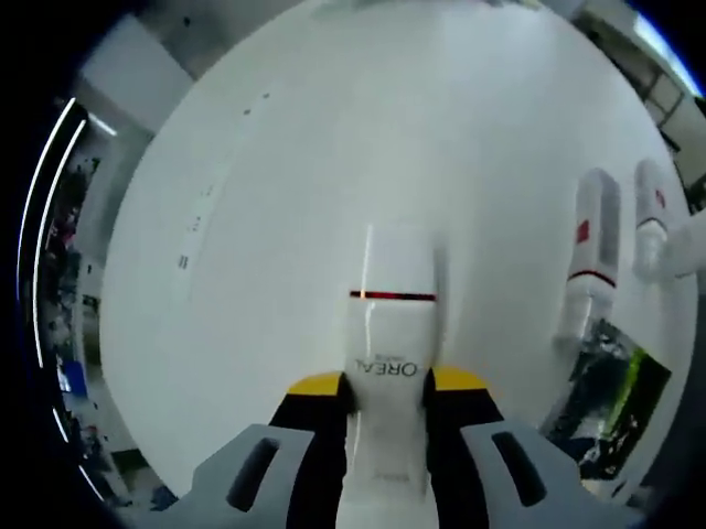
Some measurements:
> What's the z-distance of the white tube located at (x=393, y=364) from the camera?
It's 10.0 centimeters away.
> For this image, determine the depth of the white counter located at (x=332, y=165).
About 16.3 centimeters.
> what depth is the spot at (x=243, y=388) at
Approximately 14.4 centimeters.
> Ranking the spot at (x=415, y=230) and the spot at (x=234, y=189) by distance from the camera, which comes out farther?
The spot at (x=234, y=189) is farther.
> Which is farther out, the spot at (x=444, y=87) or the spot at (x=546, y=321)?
The spot at (x=444, y=87), I'd say.
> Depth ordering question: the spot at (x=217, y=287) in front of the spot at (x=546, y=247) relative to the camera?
Nope.
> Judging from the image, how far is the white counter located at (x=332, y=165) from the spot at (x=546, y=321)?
Looks like 18.2 centimeters.
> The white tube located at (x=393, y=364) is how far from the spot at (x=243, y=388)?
12.9 centimeters
